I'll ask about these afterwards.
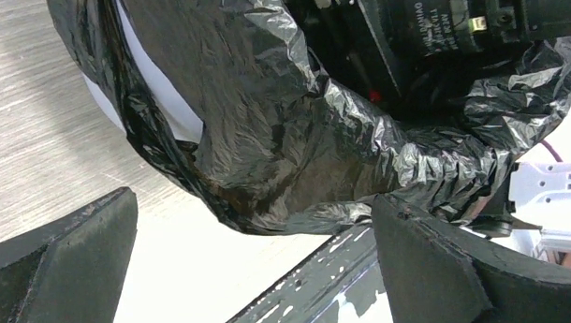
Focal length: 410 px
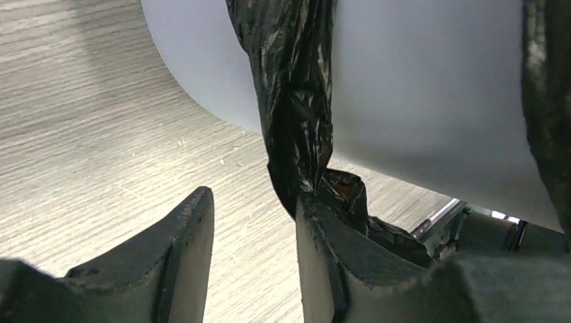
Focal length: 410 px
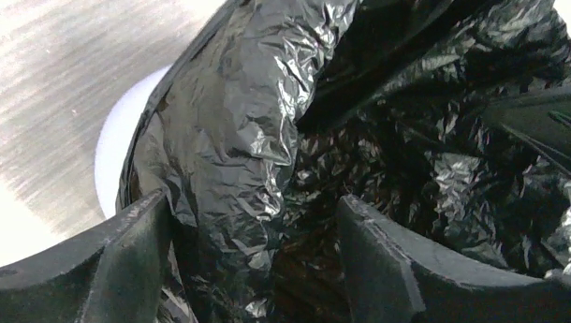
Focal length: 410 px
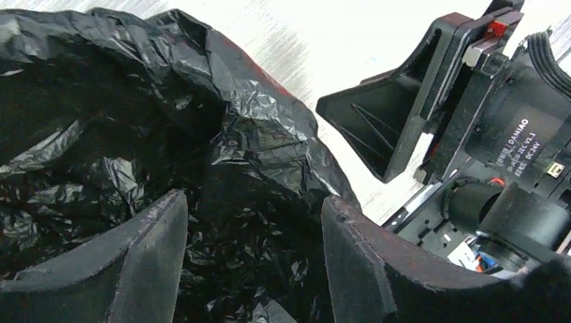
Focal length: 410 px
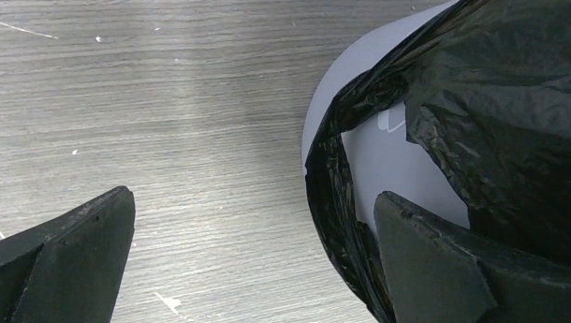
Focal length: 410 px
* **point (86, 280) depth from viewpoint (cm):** 10.7
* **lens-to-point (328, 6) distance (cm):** 28.6
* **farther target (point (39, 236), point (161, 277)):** point (161, 277)
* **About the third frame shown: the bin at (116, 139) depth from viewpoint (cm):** 34.1
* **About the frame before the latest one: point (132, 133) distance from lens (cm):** 28.0
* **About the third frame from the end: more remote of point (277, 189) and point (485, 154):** point (485, 154)
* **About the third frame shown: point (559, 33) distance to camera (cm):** 22.4
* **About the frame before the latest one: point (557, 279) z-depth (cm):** 3.8
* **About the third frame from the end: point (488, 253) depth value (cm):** 27.8
